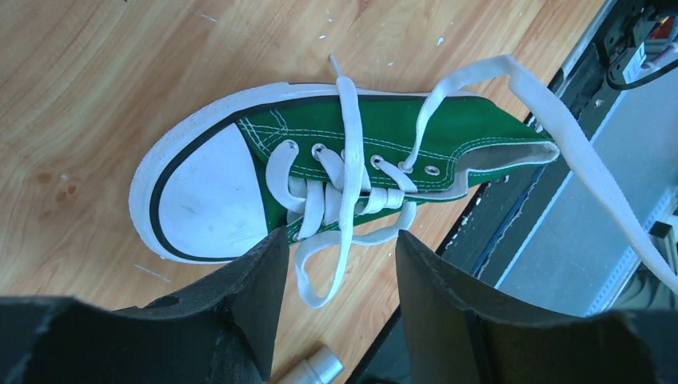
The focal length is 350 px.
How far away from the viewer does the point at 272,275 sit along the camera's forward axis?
11.4 cm

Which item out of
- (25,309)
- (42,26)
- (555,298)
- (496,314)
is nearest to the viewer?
(25,309)

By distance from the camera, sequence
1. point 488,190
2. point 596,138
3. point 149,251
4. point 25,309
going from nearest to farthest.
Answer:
point 25,309, point 149,251, point 488,190, point 596,138

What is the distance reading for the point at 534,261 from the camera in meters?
0.440

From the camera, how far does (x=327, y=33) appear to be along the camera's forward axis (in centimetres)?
20.5

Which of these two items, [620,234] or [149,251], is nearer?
[149,251]

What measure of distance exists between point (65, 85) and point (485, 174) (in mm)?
236

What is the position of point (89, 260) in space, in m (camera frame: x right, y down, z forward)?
(-0.134, 0.034, 0.180)

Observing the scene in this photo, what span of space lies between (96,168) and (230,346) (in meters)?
0.144

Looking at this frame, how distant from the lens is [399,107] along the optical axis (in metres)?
0.212

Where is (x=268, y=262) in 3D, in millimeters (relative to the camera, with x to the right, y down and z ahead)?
(-24, 21, 108)

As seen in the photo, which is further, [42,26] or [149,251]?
[149,251]

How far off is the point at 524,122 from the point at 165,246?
0.333 m

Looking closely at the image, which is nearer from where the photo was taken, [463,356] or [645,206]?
[463,356]

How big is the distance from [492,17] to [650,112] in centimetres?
37.3

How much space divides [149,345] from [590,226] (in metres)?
0.592

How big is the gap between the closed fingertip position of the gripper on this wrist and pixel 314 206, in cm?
3.5

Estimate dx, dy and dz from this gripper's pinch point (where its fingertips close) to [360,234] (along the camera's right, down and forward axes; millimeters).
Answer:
(14, 13, 123)

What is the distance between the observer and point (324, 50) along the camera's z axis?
8.19 inches

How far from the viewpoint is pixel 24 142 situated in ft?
0.496

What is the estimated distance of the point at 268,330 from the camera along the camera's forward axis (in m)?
0.110

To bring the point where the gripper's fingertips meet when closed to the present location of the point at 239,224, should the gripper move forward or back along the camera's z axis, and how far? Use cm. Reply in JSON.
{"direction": "forward", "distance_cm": 2.1}

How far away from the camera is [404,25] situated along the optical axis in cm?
23.0

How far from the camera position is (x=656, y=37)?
417 millimetres

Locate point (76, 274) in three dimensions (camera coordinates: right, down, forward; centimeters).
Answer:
(-14.1, 4.1, 17.9)

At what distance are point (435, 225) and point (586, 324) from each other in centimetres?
28.4

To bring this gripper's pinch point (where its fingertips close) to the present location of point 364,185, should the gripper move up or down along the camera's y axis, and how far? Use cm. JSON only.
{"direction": "up", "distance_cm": 2.3}
